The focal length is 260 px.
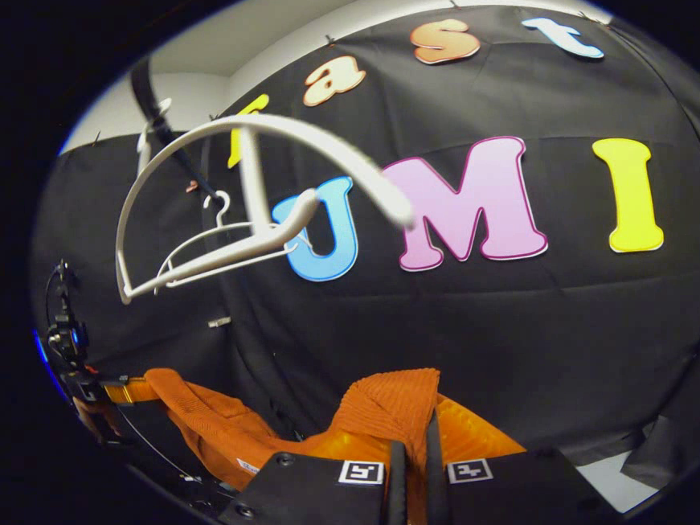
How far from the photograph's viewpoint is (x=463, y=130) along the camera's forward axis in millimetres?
468

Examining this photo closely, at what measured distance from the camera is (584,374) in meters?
0.384

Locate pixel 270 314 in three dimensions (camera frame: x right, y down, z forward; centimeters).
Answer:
(-33.0, 22.9, 98.0)

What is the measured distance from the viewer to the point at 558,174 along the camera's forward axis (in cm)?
35.5

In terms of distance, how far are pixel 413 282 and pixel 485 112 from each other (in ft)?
1.683

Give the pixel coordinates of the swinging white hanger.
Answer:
(249,205)

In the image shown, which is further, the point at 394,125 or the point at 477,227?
the point at 394,125

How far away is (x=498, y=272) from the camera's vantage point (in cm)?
48.8

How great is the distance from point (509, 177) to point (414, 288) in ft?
1.237

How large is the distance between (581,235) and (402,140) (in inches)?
19.20

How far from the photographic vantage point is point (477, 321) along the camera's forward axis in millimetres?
538

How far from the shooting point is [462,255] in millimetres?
531

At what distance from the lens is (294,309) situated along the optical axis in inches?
34.94

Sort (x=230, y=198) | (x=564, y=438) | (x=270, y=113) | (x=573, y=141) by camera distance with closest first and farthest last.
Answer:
(x=573, y=141), (x=564, y=438), (x=270, y=113), (x=230, y=198)

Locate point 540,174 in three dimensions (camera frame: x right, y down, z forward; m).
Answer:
(0.368, -0.216, 0.380)

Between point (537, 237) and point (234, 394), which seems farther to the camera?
point (234, 394)

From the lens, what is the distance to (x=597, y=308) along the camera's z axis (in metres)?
0.352

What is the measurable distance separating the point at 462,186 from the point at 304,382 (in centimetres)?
103.3

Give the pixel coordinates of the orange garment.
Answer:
(386, 406)
